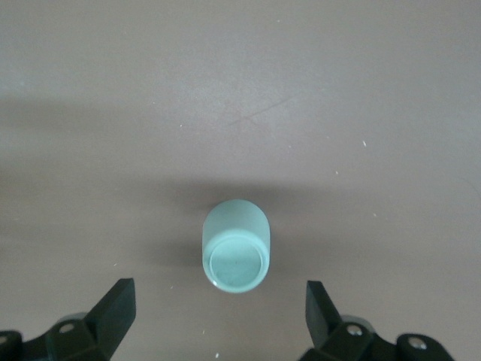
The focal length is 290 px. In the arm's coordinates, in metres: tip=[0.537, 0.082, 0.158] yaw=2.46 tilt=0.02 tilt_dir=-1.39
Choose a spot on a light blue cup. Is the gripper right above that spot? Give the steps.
Light blue cup: at (236, 233)
Going straight down, the gripper lands at: (230, 245)
Offset right in the image: about 0.005 m
Offset up in the image: about 0.009 m
Image right, in the arm's axes = (cos(yaw), sin(yaw)) = (cos(2.46), sin(2.46)) = (-0.777, 0.630)
Image up, in the arm's axes = (-sin(yaw), cos(yaw)) = (-0.630, -0.777)
Move = offset right * image right + offset up * image up = 0.005 * (-0.777, 0.630) + 0.009 * (-0.630, -0.777) = (-0.010, -0.004) m
Goal = tip + move = (0.537, 0.082) + (-0.010, -0.004) = (0.527, 0.078) m
Length of the move = sqrt((-0.010)^2 + (-0.004)^2) = 0.011 m
Lined up (within 0.02 m)? 0.011 < 0.02, so yes
